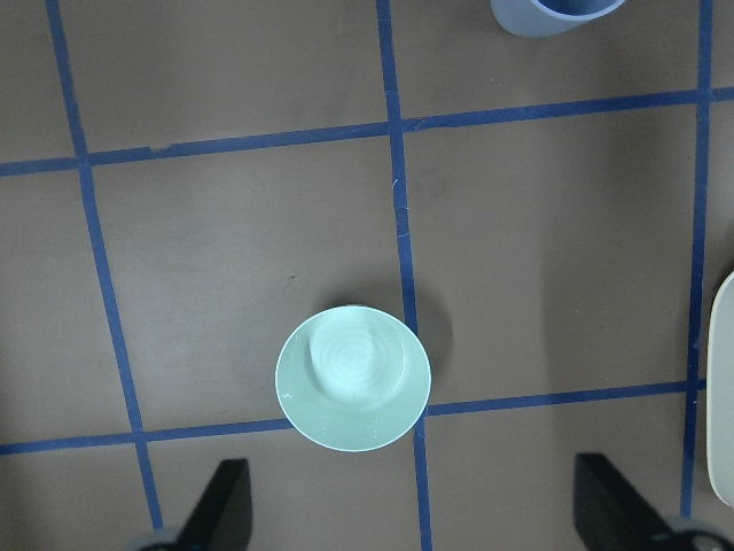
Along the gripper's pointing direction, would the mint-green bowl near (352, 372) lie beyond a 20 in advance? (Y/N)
N.
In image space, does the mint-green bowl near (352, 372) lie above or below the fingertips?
Above.
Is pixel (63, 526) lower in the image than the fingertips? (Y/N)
Y.
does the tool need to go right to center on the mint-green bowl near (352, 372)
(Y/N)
N.
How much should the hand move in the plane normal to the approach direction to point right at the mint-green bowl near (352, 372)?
1.1 in left; 2.2 in down.
